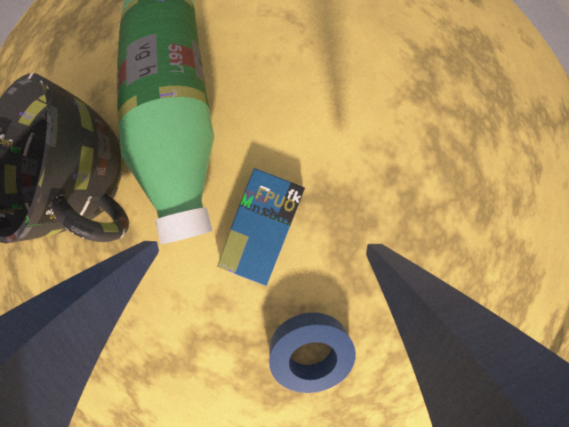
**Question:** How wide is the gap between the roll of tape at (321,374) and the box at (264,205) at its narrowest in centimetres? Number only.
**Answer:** 3.1

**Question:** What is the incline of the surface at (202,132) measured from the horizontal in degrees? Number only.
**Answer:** 68

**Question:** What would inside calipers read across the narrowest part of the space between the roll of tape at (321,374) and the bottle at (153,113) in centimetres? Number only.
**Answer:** 7.7

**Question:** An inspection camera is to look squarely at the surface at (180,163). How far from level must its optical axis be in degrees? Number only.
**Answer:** 50

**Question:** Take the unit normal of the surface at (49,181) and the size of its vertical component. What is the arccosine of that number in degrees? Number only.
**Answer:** 90

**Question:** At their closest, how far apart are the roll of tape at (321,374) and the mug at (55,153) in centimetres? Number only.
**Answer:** 11.0

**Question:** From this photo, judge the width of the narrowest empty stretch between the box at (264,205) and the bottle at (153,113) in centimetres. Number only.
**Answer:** 1.2

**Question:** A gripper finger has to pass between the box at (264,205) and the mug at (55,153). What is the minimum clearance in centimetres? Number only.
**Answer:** 5.8

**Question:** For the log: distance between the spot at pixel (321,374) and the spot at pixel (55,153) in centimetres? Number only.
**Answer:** 20.2

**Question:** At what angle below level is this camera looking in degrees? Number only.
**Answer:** 87

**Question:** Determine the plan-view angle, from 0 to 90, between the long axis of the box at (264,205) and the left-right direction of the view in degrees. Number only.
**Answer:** 69

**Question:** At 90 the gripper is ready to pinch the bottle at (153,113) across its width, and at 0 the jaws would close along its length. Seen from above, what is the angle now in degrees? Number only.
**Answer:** 76

